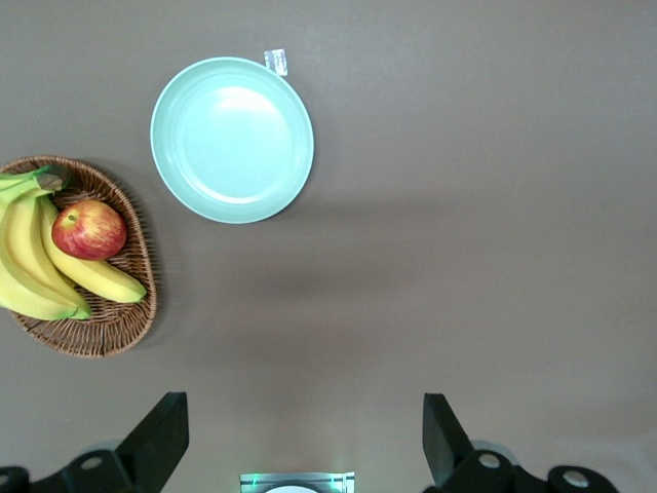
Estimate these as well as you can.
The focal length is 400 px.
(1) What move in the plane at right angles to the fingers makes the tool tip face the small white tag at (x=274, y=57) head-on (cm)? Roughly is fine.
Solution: Left 6 cm and up 27 cm.
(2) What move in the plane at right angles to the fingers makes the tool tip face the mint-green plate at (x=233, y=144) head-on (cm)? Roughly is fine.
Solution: Left 12 cm and up 17 cm.
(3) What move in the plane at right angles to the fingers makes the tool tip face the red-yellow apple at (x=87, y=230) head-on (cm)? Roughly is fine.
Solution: Left 28 cm and up 6 cm.
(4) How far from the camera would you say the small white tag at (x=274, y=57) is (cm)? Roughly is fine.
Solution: 48 cm.
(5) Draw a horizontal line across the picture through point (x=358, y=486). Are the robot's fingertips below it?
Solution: No.
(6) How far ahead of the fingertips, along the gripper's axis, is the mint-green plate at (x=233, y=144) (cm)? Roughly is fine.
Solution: 36 cm.
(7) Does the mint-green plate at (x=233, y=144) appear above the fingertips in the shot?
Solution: Yes.
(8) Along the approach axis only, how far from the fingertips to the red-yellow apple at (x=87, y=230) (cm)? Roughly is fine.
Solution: 30 cm.
